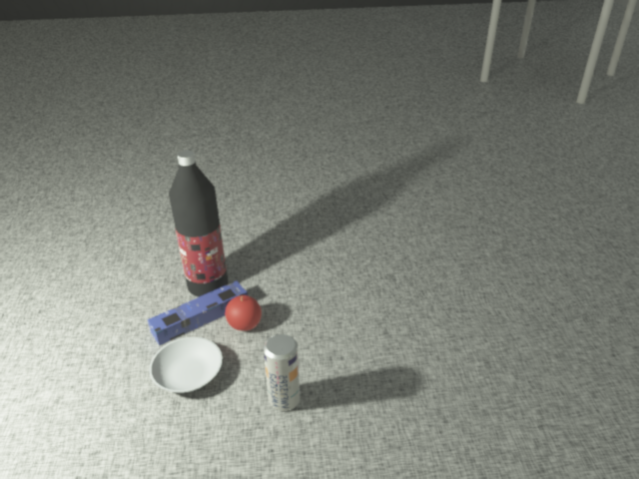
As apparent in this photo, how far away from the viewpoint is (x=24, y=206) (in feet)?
4.729

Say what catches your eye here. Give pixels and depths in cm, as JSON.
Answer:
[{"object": "box", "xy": [194, 313], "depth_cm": 104.4}, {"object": "bottle", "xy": [198, 228], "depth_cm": 103.6}]

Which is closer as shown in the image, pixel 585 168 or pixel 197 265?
pixel 197 265

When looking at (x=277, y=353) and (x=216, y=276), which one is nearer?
(x=277, y=353)

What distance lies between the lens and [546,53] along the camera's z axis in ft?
8.113

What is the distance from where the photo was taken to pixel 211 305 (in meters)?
1.062

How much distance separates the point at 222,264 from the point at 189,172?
0.723 ft

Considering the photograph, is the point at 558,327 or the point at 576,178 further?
the point at 576,178

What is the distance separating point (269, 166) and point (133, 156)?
431 mm

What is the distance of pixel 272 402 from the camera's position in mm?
899

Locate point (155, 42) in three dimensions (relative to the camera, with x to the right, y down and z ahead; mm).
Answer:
(-812, -975, 2680)

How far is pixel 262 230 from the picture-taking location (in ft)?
4.392

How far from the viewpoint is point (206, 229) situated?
104.5 centimetres

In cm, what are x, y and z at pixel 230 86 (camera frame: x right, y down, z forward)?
(-35.7, -61.2, 216.5)

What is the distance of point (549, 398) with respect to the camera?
919mm

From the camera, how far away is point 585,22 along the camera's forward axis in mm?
2906

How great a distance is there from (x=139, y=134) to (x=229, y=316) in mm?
1018

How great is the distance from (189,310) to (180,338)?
2.65 inches
